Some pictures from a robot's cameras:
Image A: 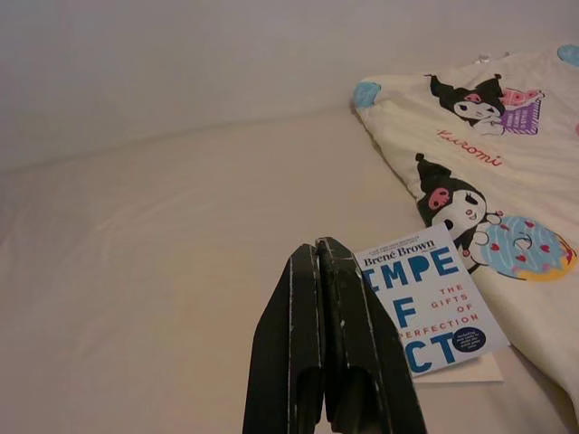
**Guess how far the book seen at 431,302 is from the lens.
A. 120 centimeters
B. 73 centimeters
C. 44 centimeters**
C. 44 centimeters

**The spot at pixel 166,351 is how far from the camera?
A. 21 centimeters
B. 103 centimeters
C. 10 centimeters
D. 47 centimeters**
D. 47 centimeters

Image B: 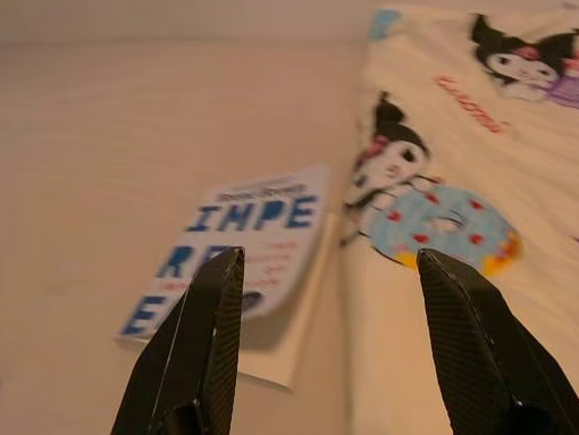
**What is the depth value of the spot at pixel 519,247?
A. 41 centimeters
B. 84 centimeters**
A. 41 centimeters

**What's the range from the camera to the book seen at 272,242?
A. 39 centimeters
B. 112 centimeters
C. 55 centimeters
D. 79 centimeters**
A. 39 centimeters

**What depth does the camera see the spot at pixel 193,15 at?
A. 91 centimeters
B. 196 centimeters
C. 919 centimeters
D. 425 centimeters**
A. 91 centimeters

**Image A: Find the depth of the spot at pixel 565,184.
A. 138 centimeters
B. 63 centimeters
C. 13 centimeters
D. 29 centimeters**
B. 63 centimeters

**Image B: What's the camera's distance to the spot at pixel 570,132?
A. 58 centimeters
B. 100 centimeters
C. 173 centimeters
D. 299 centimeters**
A. 58 centimeters

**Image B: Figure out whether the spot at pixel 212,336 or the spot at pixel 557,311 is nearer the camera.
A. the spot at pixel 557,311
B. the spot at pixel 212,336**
B. the spot at pixel 212,336

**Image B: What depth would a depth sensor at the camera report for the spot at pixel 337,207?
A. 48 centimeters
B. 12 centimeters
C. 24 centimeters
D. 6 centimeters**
A. 48 centimeters

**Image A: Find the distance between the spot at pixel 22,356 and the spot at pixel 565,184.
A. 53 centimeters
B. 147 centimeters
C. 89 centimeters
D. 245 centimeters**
C. 89 centimeters

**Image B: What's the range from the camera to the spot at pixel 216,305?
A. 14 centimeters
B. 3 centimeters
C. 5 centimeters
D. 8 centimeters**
D. 8 centimeters

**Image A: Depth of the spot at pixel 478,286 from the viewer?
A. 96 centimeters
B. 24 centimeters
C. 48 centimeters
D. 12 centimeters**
C. 48 centimeters

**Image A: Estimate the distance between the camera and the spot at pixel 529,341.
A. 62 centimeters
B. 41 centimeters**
B. 41 centimeters

